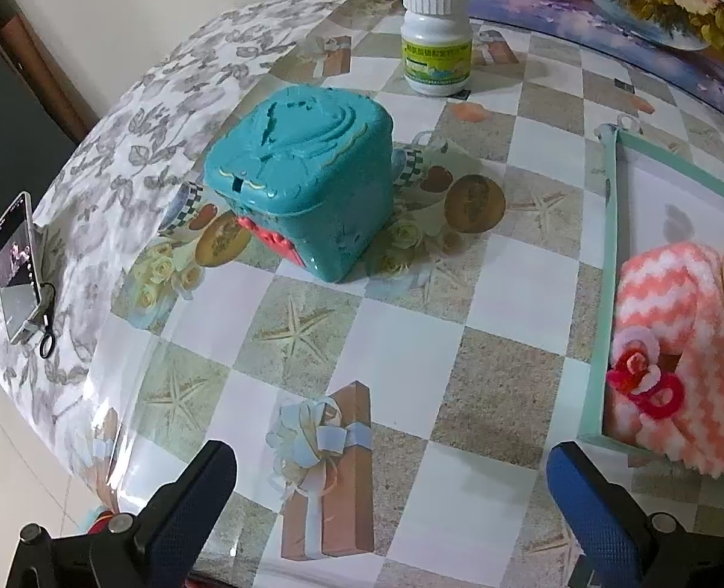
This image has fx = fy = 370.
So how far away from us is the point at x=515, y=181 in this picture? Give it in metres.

About 0.240 m from the camera.

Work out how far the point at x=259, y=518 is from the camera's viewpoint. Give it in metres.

Somewhere near 0.169 m.

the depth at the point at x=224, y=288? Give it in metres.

It's roughly 0.235 m from the lens.

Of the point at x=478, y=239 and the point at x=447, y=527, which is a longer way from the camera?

I think the point at x=478, y=239.

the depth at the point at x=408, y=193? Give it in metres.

0.247 m or so.

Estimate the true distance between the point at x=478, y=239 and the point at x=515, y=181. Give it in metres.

Best guess: 0.061 m.

